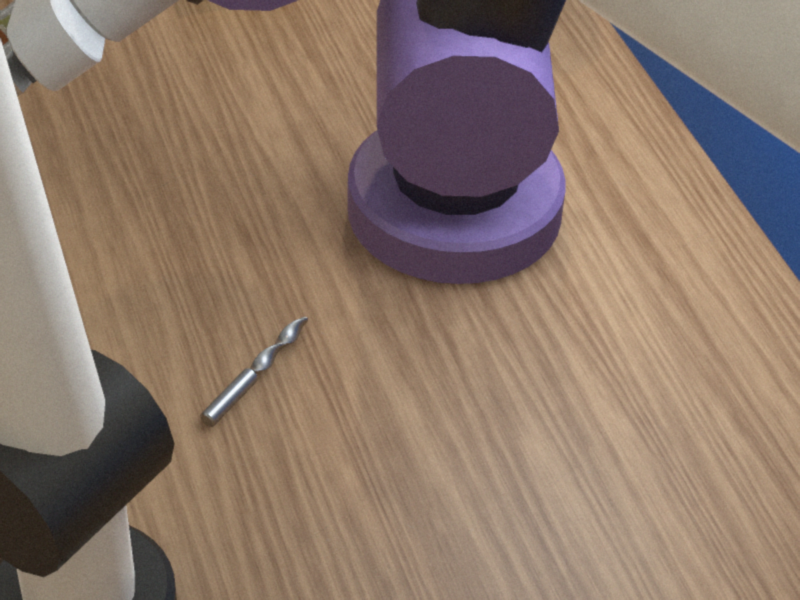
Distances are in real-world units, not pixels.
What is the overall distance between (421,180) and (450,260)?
0.059m

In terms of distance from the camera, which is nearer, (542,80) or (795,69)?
(795,69)

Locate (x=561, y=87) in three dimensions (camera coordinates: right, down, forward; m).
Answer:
(0.115, -0.152, 1.248)

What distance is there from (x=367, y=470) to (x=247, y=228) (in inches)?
8.52

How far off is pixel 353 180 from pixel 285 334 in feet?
0.401

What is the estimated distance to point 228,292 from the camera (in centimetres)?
108.9

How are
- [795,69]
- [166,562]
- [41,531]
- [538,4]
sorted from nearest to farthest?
[795,69] → [41,531] → [166,562] → [538,4]

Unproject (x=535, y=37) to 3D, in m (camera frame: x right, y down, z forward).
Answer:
(0.078, -0.151, 1.009)

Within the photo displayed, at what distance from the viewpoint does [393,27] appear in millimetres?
1045

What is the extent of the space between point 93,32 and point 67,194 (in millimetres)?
155

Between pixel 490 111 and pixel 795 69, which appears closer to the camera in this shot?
pixel 795 69

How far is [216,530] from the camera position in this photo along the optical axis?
956 millimetres

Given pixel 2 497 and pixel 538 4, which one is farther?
pixel 538 4

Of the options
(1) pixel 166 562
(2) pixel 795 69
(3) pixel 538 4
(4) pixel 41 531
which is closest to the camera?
(2) pixel 795 69

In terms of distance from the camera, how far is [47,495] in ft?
2.519

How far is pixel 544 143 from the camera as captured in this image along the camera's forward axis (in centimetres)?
103.2

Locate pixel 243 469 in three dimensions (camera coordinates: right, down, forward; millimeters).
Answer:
(-88, 96, 987)

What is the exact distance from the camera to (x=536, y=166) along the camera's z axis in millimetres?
1045

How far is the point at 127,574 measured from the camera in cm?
86.3

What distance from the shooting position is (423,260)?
1086 millimetres

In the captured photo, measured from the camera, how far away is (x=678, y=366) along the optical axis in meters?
1.056

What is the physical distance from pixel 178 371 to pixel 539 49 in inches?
11.23

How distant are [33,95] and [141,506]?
380 mm
